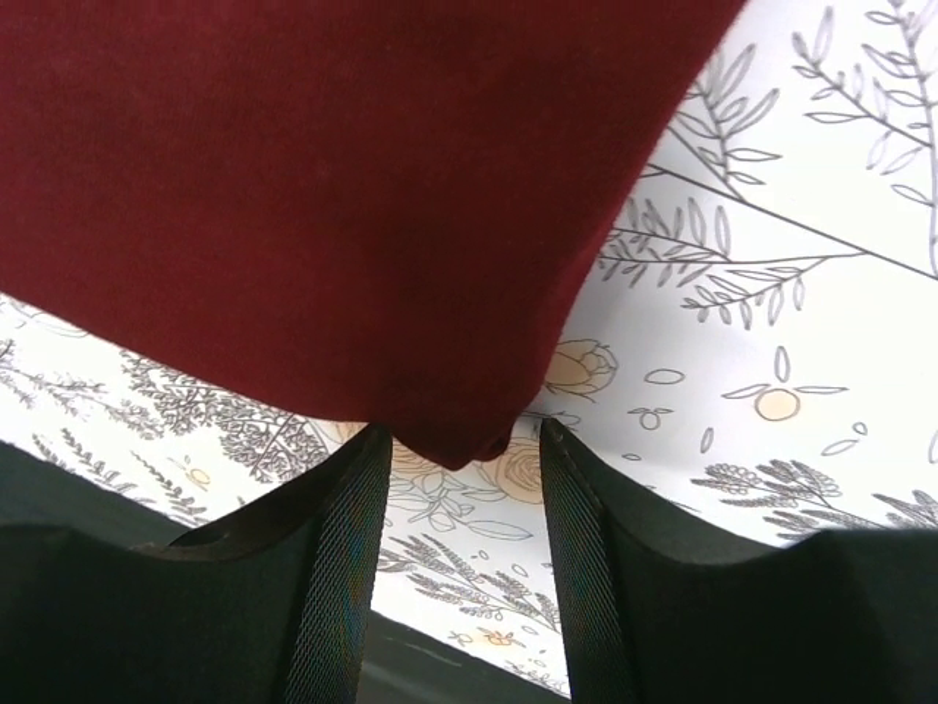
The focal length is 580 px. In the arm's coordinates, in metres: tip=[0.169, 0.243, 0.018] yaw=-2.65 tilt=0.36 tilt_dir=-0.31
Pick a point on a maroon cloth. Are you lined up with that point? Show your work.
Maroon cloth: pixel (337, 209)
Where the gripper would land: (464, 432)
Gap right in the picture: about -0.025 m
Gap up in the picture: about 0.059 m
Picture right, in the arm's axes = (cos(yaw), sin(yaw)) = (cos(-2.65), sin(-2.65)) = (-0.882, -0.472)
Picture up, in the arm's axes = (-sin(yaw), cos(yaw)) = (0.472, -0.882)
Move = gap right * picture right + gap up * picture up = -0.025 * (-0.882, -0.472) + 0.059 * (0.472, -0.882) = (0.050, -0.040) m
Goal = tip + move = (0.169, 0.243) + (0.050, -0.040) = (0.219, 0.203) m
Distance to move = sqrt(0.050^2 + (-0.040)^2) = 0.064 m
Lined up (within 0.02 m)? 0.064 >= 0.02, so no
